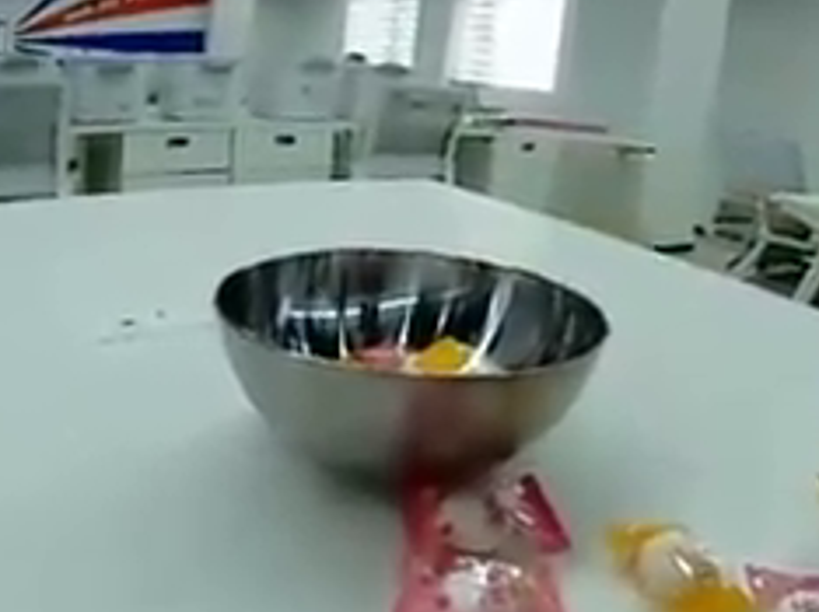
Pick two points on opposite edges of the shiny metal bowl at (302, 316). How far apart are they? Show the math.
Actual span ≈ 15.8 cm
Edges: (232, 363), (593, 363)
Span in the image = 593 - 232 = 361 px
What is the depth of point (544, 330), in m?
0.418
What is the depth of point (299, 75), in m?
2.479
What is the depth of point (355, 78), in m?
2.617
